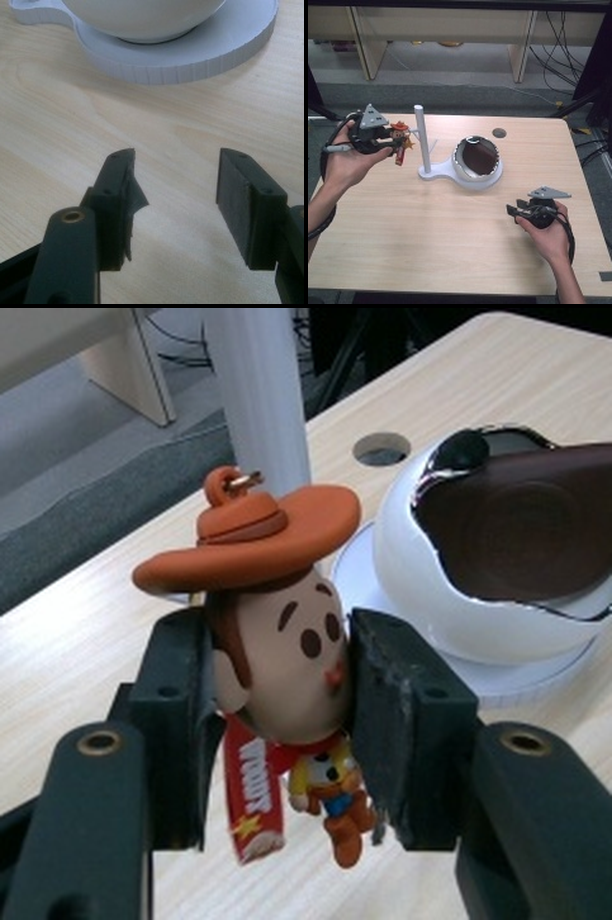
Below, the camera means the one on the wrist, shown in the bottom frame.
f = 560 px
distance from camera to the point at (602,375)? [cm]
52.7
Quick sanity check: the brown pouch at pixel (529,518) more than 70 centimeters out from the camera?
nope
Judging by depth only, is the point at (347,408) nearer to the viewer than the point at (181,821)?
nope
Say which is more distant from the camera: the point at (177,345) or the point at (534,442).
point at (177,345)
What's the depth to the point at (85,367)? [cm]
234.4
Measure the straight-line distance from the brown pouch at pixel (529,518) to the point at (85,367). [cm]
253.6
